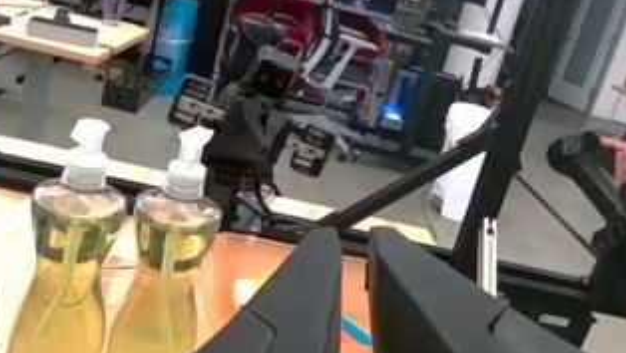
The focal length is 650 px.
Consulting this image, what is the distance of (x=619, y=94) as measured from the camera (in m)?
5.439

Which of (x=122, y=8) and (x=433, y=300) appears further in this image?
(x=122, y=8)

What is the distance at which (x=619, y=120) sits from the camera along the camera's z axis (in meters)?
5.452

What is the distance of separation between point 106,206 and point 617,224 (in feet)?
2.614

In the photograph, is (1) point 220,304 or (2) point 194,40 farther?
(2) point 194,40

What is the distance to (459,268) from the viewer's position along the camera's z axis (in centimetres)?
93.1

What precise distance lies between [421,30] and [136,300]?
402.3 centimetres

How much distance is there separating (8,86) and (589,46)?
4.426 m

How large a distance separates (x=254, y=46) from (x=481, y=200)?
397 millimetres

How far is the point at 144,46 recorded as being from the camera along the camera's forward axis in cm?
250.0

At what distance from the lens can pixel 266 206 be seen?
942mm

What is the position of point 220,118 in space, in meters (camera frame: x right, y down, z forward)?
(-0.100, -0.063, 0.694)

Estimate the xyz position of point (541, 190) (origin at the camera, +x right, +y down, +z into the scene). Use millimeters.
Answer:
(1565, 91, 4472)

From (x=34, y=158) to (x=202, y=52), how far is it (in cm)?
388.2

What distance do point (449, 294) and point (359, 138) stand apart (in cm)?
440.2

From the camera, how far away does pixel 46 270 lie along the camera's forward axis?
43.7 cm

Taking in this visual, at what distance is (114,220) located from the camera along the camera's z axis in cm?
43.4

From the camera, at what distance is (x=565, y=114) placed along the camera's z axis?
542.0cm

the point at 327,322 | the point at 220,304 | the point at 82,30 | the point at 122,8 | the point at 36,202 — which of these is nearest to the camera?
the point at 327,322

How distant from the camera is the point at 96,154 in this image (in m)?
0.421

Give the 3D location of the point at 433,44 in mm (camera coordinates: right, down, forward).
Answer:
(790, -869, 4234)

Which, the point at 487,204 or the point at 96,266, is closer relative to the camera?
the point at 96,266

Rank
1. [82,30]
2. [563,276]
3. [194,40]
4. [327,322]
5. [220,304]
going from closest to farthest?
1. [327,322]
2. [220,304]
3. [563,276]
4. [82,30]
5. [194,40]
